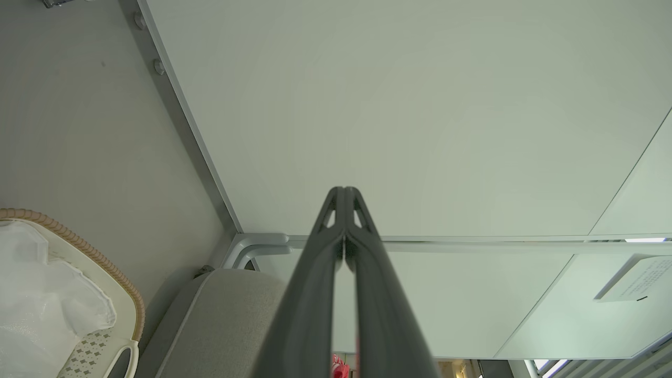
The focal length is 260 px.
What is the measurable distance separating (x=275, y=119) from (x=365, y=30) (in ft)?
0.915

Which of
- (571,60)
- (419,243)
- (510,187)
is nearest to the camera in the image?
(571,60)

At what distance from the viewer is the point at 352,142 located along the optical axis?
24.21 inches

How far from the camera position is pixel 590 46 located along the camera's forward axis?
43.3 cm

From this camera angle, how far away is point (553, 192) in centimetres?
61.4

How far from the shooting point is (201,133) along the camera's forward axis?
642 mm

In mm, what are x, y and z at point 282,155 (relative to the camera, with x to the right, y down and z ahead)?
(-143, -114, 675)

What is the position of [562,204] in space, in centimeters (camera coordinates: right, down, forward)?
(57.4, 1.5, 63.0)

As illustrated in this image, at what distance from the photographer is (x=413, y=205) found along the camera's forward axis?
0.667 metres

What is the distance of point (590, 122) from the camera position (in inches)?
20.03

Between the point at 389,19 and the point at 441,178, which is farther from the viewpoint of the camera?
the point at 441,178

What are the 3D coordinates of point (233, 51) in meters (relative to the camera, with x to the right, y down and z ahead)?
(-0.219, -0.313, 0.534)

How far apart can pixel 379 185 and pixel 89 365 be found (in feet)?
2.106

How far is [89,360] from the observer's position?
1.208 feet

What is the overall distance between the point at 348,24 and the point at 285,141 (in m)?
0.296

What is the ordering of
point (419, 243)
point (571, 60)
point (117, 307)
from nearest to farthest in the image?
point (117, 307) < point (571, 60) < point (419, 243)

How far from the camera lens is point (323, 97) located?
1.891 ft

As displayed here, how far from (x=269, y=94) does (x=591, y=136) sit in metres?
0.716

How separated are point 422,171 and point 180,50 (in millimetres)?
602

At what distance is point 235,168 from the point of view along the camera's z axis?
0.704m

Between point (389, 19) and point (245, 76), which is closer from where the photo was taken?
point (389, 19)

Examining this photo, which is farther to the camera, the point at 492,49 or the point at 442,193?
the point at 442,193

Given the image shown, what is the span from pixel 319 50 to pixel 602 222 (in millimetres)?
820
